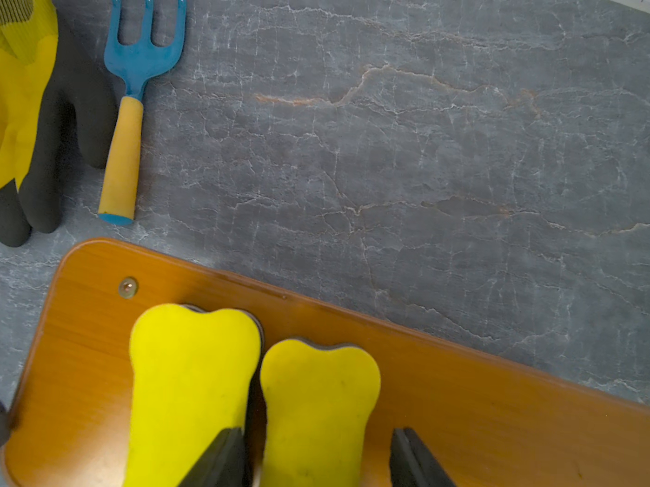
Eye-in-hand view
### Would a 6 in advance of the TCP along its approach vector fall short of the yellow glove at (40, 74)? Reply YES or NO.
YES

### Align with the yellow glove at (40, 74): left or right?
left

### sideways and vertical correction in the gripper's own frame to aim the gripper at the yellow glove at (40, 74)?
8.9 in left and 4.3 in up

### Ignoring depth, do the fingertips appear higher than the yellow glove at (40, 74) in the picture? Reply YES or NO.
NO

